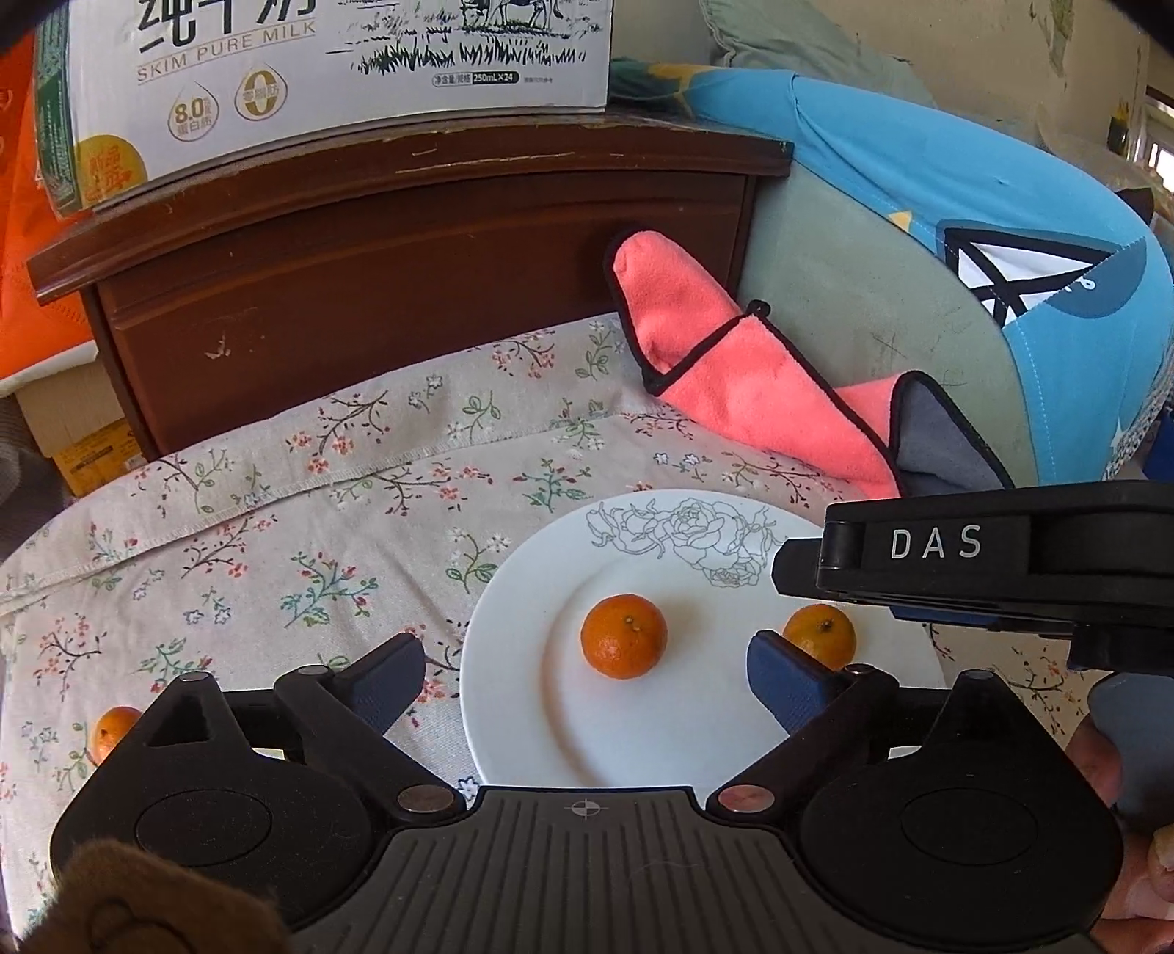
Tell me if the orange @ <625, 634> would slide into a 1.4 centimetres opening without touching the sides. no
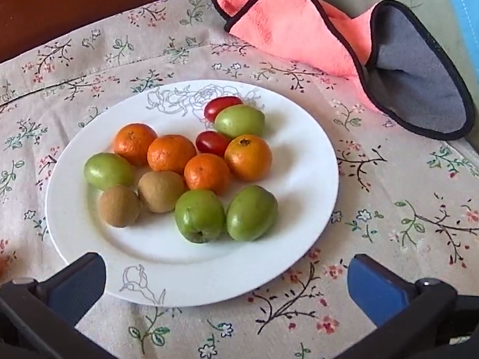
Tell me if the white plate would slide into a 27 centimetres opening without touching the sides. yes
